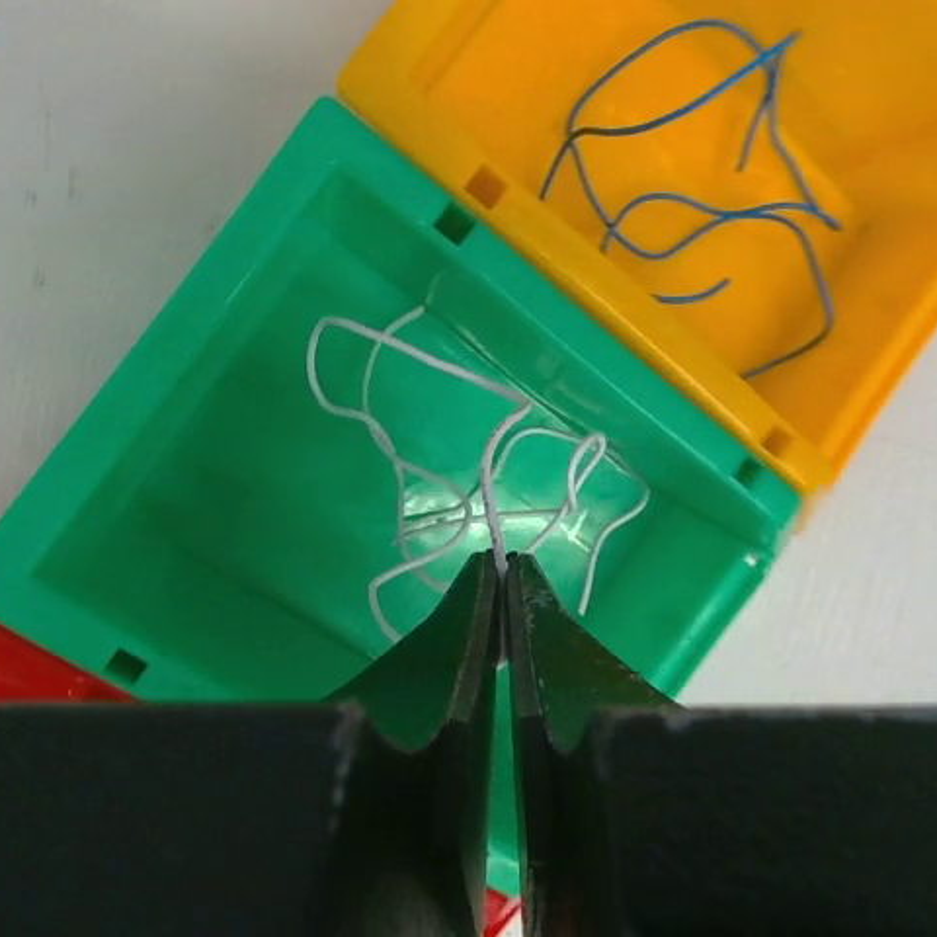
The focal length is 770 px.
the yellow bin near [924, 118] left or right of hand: right
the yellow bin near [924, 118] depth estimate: 0.212 metres
